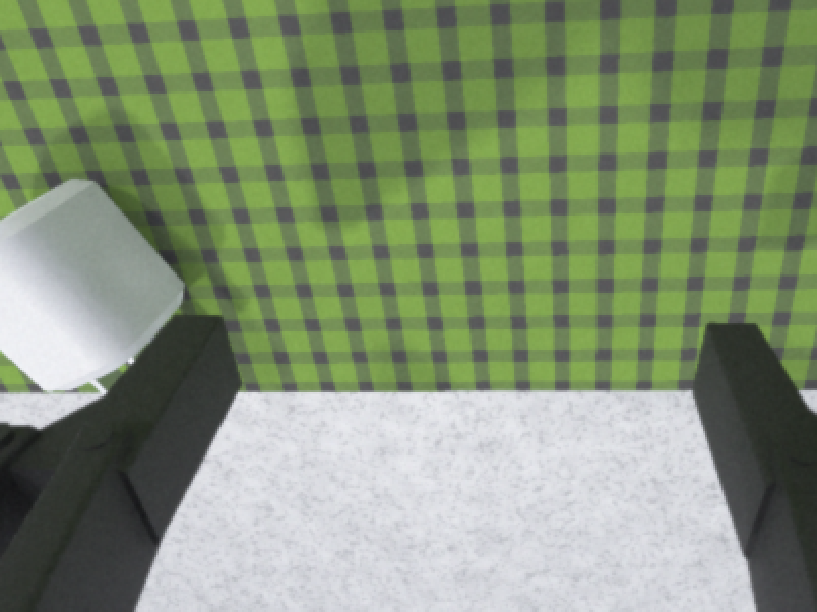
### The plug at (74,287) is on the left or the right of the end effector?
Left

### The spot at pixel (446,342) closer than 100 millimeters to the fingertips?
Yes

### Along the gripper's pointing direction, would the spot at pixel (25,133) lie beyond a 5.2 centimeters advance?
No

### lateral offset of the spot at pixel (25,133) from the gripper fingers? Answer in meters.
0.102 meters left

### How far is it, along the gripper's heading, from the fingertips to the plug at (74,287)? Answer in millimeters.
~10 millimeters

